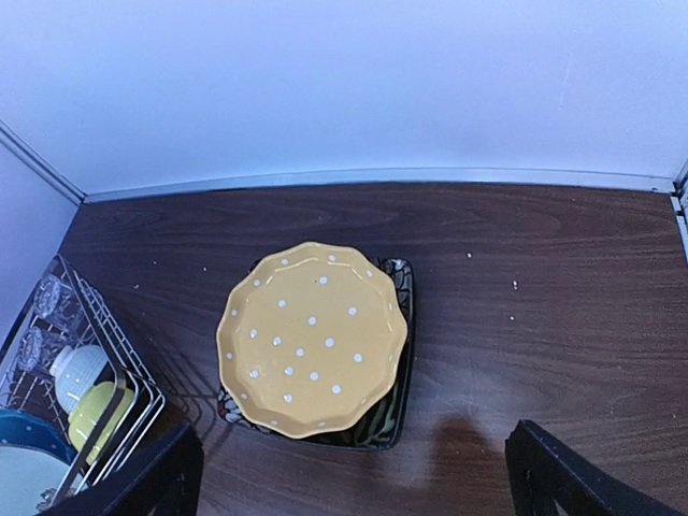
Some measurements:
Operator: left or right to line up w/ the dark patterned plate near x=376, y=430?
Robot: Right, no doubt.
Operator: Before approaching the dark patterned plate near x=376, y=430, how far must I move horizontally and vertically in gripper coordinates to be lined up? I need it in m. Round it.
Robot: It's 0.02 m to the right and 0.17 m down in the gripper's frame.
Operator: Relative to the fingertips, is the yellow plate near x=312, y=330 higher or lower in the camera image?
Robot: The yellow plate near x=312, y=330 is higher in the camera image.
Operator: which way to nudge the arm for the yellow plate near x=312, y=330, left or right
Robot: Hmm, left.
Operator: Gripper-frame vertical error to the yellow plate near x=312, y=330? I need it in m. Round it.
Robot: For the arm to point straight at the yellow plate near x=312, y=330, its up/down shift in the gripper frame is 0.12 m down.
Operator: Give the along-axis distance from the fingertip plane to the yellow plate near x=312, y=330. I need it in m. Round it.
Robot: Approx. 0.23 m.
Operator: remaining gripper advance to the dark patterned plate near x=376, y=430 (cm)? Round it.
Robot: That'd be 15 cm.
